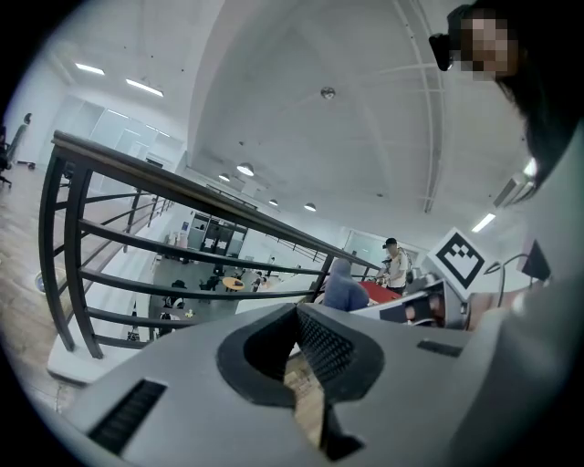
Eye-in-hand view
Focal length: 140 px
What's the distance to the handrail seen at <183, 187> from the camera position? Give it in inches.
15.2 in.

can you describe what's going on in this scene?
it's a fisheye view over a gripper inside a big white room with a dark railing running along the left side. a few people are around, including one with a blurred face at the top right, and a lower floor area can be seen past the railing. there's also a black and white marker on the right.

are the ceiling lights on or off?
the ceiling lights are on.

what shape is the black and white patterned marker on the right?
a square, tilted like a diamond

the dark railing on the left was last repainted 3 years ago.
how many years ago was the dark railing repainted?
it was repainted 3 years ago.

